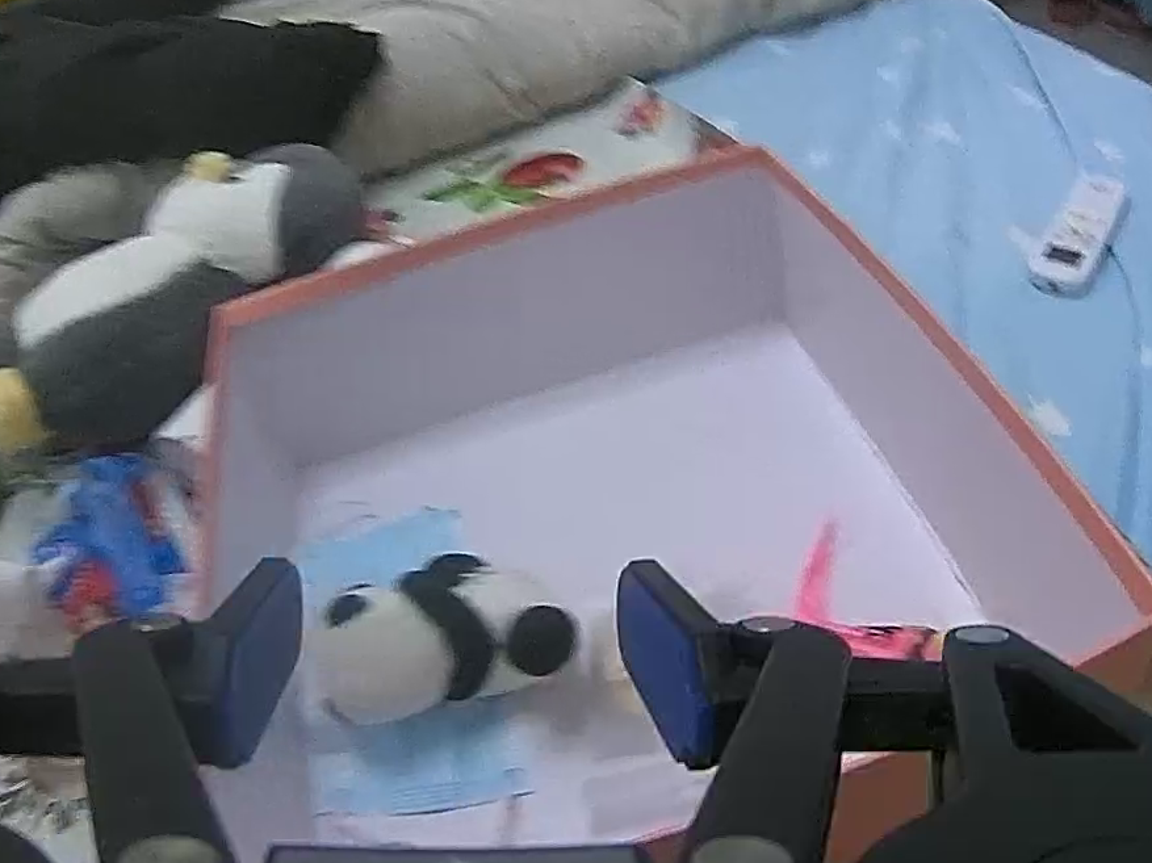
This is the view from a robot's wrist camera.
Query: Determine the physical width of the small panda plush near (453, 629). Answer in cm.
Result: 6 centimetres
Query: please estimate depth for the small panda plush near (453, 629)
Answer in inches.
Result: 15 inches
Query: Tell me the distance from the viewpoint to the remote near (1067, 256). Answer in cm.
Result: 52 centimetres
